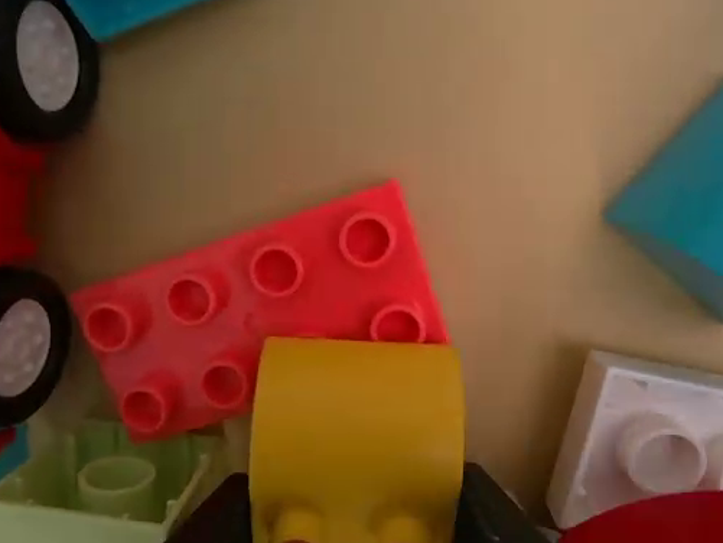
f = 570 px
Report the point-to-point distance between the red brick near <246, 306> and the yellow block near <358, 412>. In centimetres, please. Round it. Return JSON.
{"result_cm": 3}

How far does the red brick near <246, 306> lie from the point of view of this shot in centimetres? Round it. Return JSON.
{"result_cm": 10}

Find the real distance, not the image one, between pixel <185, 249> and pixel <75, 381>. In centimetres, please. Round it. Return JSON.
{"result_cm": 4}

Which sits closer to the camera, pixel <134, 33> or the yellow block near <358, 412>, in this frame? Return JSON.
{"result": "yellow block near <358, 412>"}

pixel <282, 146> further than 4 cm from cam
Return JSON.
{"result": true}

